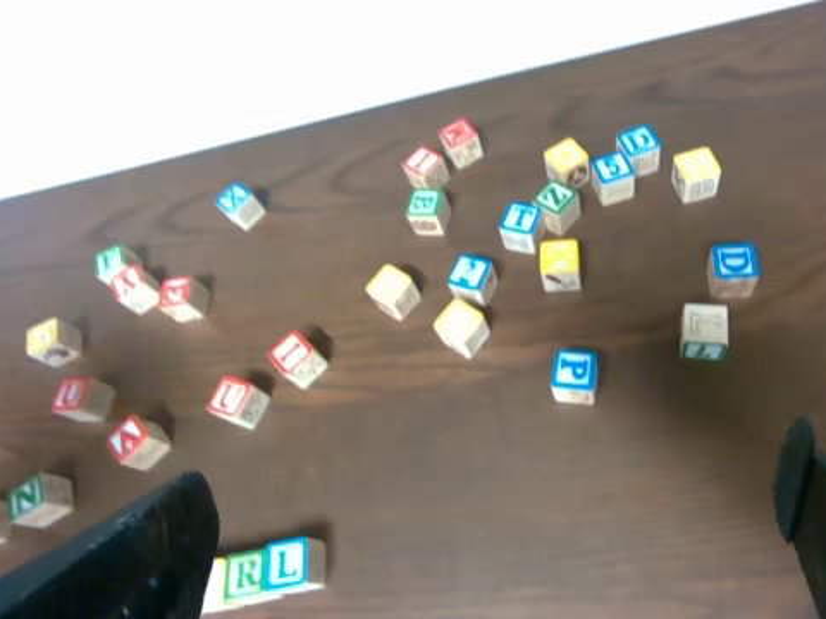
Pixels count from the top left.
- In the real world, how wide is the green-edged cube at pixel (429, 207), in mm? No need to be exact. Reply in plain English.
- Around 40 mm, I'd say.
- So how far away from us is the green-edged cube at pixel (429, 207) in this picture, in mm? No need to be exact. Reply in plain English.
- Looks like 501 mm.
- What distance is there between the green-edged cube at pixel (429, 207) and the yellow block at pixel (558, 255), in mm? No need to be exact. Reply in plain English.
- Estimated: 130 mm.
